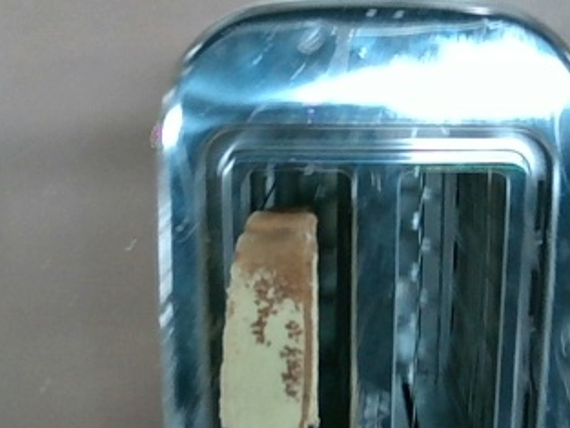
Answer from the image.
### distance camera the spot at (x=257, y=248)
6.6 in

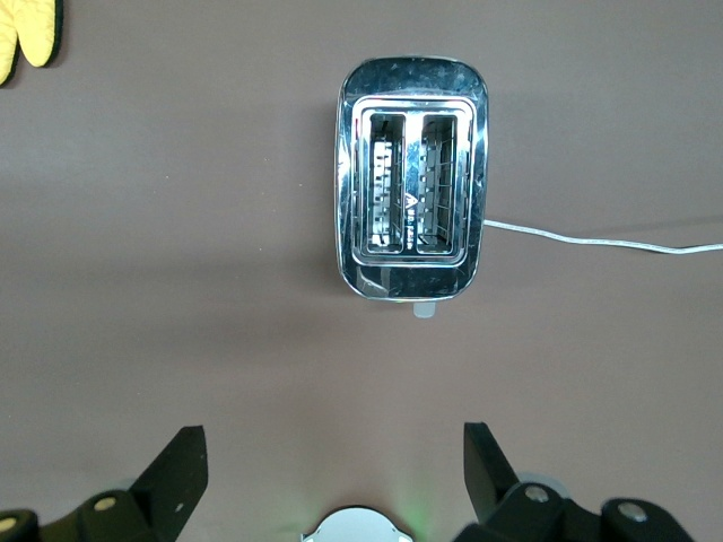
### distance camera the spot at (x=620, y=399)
26.6 in

